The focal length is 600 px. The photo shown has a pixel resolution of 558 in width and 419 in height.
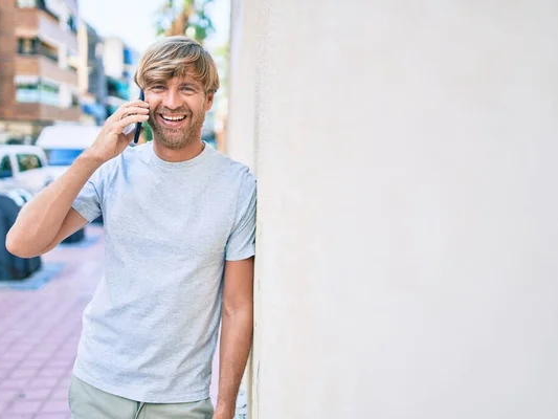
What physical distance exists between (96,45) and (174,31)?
46.2m

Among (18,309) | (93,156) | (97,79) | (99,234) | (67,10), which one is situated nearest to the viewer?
(93,156)

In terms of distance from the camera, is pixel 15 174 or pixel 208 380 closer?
pixel 208 380

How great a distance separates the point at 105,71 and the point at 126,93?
17.8 feet

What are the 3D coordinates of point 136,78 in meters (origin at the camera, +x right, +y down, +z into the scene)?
(-0.50, -0.46, 2.08)

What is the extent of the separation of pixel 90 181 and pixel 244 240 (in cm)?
58

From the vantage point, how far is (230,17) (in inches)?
258

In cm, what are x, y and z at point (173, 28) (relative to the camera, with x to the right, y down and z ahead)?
(-219, -372, 1232)

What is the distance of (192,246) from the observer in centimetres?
188

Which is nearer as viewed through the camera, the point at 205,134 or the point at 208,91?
the point at 208,91

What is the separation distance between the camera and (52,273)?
8364 mm

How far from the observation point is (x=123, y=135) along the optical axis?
1973 millimetres

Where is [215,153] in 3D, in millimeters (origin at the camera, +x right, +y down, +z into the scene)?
(-219, -191, 2041)

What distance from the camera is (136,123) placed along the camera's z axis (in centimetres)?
200

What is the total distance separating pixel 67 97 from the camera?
135 ft

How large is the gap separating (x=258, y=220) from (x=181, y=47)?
65 cm

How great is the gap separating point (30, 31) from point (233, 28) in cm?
3347

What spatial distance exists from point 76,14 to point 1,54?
968cm

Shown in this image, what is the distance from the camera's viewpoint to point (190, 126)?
77.8 inches

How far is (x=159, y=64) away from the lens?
1.94m

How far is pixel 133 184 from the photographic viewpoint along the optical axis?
1.97m

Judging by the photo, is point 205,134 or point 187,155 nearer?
point 187,155

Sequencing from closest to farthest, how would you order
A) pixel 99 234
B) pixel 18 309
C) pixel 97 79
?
pixel 18 309
pixel 99 234
pixel 97 79
